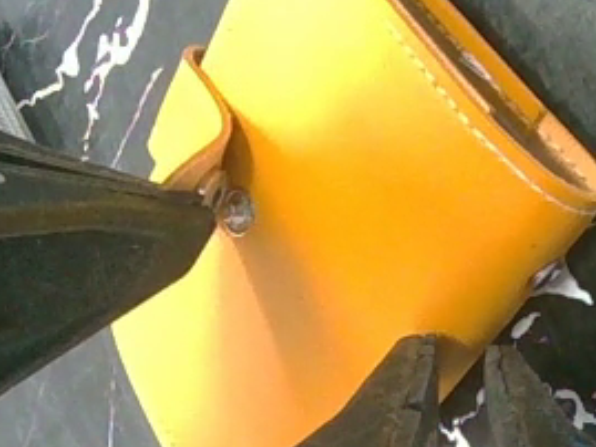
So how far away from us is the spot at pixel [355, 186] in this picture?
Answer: Roughly 0.153 m
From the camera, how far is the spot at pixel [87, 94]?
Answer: Roughly 0.246 m
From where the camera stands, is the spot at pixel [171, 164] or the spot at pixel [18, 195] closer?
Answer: The spot at pixel [18, 195]
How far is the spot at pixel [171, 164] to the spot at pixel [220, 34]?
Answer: Roughly 0.027 m
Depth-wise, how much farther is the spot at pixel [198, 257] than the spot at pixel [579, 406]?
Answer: Roughly 0.026 m
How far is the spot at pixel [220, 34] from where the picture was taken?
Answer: Roughly 0.176 m
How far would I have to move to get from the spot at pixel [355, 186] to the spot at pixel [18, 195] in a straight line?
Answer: Roughly 0.049 m
